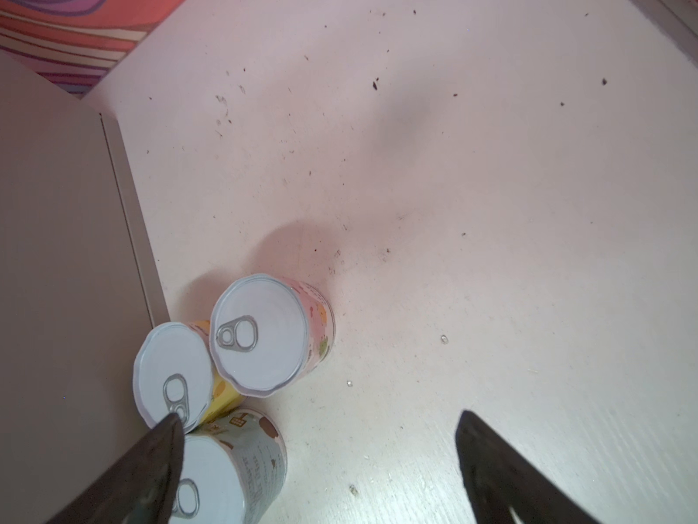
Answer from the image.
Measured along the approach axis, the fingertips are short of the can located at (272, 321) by 0.096m.
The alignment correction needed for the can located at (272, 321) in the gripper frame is 0.026m left and 0.034m down.
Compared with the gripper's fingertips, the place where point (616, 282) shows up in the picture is higher.
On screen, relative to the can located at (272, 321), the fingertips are lower.
